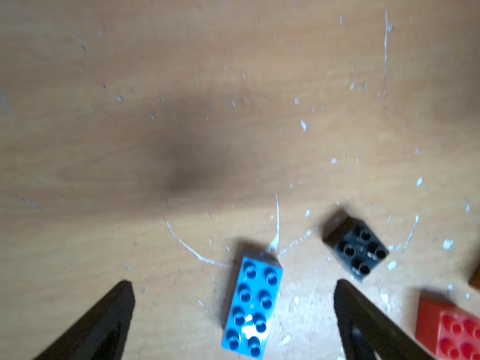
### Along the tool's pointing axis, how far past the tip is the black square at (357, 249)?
63 millimetres or so.

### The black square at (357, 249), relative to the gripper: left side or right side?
Right for the black square at (357, 249).

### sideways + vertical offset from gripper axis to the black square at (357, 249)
You'd move 99 millimetres to the right and 45 millimetres down.

